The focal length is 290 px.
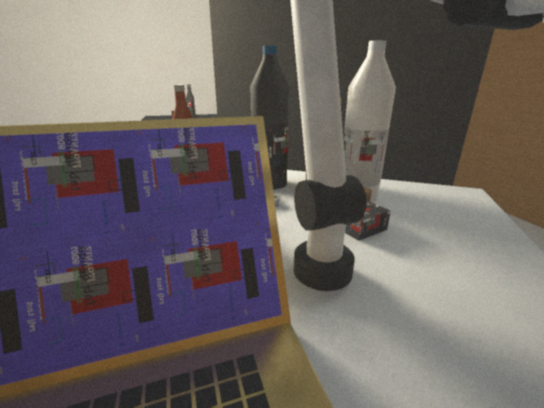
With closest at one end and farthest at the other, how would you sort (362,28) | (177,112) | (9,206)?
(9,206) → (177,112) → (362,28)

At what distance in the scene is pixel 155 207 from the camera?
10.62 inches

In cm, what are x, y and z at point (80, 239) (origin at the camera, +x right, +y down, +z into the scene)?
(-16.7, 3.1, 25.1)

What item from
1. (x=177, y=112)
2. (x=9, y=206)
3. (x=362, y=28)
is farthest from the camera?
(x=362, y=28)

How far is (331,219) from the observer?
1.080 ft

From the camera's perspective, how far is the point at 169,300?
0.269 metres

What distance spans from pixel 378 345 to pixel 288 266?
0.157 m

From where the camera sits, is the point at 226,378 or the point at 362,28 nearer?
the point at 226,378

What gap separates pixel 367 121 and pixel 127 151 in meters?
0.440

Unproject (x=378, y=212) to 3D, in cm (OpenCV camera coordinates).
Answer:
(18.0, 1.5, 48.6)

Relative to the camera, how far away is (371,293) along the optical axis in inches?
14.17

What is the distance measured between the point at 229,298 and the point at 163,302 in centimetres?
6.2

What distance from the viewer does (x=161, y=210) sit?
0.890ft

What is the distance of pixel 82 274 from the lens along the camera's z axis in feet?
0.821

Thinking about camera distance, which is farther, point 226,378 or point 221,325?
point 221,325

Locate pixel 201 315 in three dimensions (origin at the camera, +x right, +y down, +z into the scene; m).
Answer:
(-0.067, 0.108, 0.277)

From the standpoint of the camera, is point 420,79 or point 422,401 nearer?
point 422,401

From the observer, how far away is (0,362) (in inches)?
9.08

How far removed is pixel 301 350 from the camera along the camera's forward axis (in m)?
0.270

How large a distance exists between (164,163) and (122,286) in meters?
0.118

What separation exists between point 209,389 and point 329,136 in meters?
0.270

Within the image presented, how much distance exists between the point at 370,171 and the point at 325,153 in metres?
0.298

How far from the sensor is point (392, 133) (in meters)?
0.979
